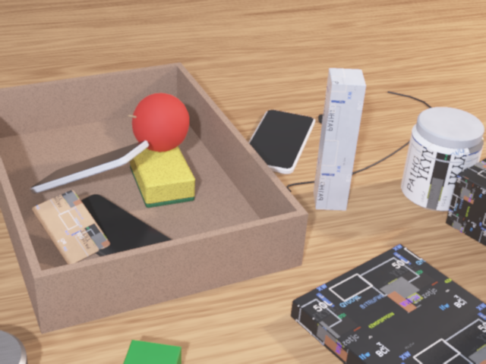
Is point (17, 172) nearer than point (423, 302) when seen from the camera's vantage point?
No

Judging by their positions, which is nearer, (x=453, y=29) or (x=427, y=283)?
(x=427, y=283)

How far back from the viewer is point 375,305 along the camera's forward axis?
815mm

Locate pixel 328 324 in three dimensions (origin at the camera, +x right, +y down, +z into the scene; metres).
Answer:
(0.087, 0.145, 0.788)

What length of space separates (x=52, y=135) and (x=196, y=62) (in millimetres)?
325

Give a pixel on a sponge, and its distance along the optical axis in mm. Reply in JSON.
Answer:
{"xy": [162, 177], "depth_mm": 964}

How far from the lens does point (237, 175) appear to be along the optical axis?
1.004m

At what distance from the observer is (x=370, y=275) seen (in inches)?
33.60

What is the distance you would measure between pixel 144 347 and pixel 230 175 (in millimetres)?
342

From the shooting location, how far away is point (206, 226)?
37.16 inches

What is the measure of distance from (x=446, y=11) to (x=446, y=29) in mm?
98

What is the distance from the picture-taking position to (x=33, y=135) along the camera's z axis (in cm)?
109.6

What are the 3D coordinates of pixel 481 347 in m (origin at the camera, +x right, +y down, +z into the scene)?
(0.237, 0.165, 0.772)

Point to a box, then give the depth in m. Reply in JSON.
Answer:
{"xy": [339, 138], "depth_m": 0.930}

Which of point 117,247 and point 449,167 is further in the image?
point 449,167

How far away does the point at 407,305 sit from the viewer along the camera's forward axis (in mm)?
817

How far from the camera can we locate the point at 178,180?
96.2cm

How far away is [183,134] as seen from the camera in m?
0.985

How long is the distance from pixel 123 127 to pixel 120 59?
232 mm
